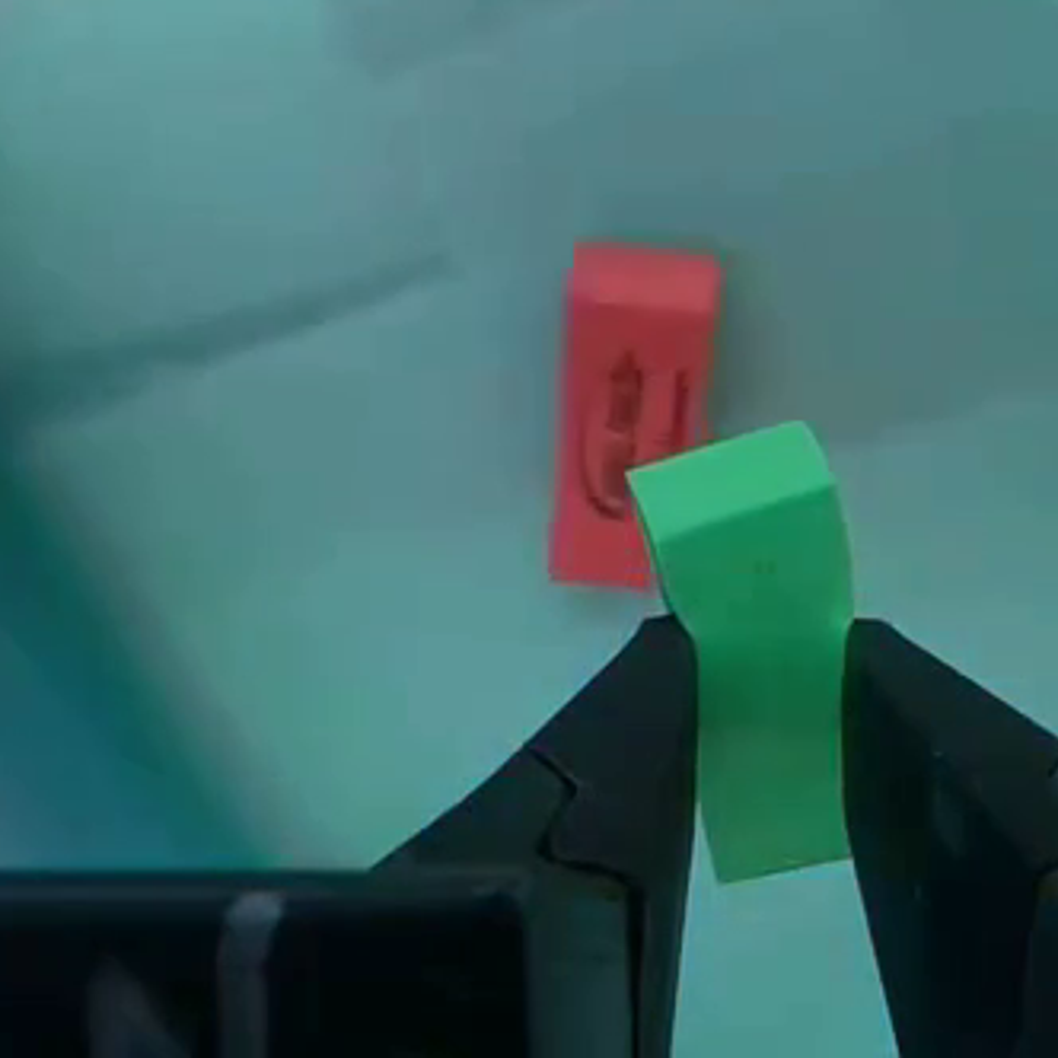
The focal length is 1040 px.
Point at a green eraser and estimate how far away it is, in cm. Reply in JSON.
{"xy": [753, 645], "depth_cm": 9.8}
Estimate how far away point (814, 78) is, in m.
0.140
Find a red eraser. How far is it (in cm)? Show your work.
Position in the image: (626, 419)
Edge pixels: (618, 584), (647, 251)
Apparent size = √((647 - 618)² + (584 - 251)²) = 334 px
Physical size ≈ 5.1 cm
Depth = focal length · physical size / apparent size = 1040 · 5.1 / 334 = 15.9 cm
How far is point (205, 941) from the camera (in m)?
0.035
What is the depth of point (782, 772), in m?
0.104
